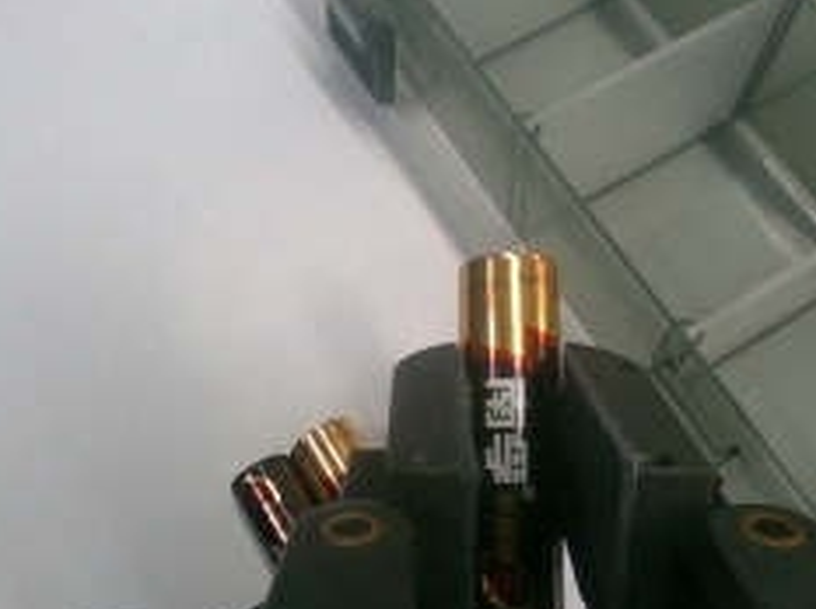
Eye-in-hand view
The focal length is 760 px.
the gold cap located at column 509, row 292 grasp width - 13 millimetres
